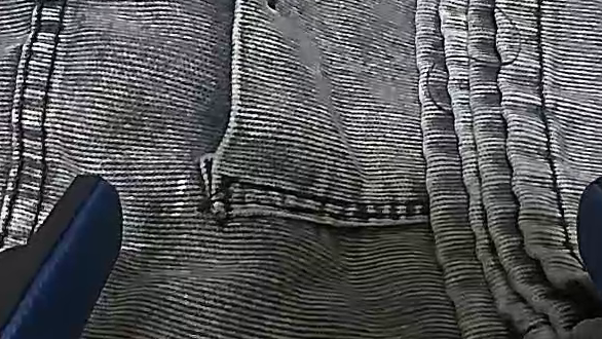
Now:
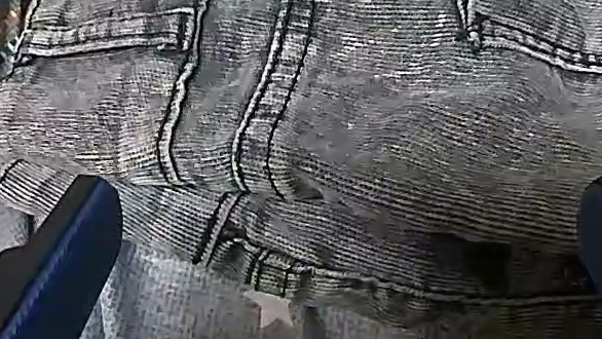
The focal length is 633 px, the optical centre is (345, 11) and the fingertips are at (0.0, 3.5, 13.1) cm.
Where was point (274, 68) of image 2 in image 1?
[3, 241]
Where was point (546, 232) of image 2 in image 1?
out of view
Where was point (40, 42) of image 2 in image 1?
out of view
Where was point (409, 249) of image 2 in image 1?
out of view
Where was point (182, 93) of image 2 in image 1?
out of view
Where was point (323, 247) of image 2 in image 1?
out of view
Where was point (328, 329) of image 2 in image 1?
out of view
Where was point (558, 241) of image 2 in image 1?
out of view
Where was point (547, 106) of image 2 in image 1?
[308, 281]
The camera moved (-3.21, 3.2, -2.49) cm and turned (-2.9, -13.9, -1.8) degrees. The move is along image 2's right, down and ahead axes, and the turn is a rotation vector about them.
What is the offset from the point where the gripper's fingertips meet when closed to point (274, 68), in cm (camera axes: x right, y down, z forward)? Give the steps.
Match in image 1: (3, 241)
Lens distortion: too large to triangulate
Depth by eye ≈ 17.9 cm
Right of the camera = (x − centre x) × depth / focal length = (274 − 345) × 17.9 / 633 = -2.0 cm
Down from the camera = (y − centre y) × depth / focal length = (68 − 11) × 17.9 / 633 = 1.6 cm
From the fingertips = (right, down, depth) − fingertips = (-2.0, 1.6, 17.9) − (0.0, 3.5, 13.1) = (-2.0, -1.9, 4.8) cm
Between the fingers? no
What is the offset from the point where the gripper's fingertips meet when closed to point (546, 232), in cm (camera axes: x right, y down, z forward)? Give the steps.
Match in image 1: out of view, so can't triangulate
Depth by eye ≈ 14.2 cm
Right of the camera ≈ 4.9 cm
Down from the camera ≈ 5.4 cm
From the fingertips = (right, down, depth) − fingertips = (4.9, 5.4, 14.2) − (0.0, 3.5, 13.1) = (4.9, 1.9, 1.1) cm
Between the fingers? no
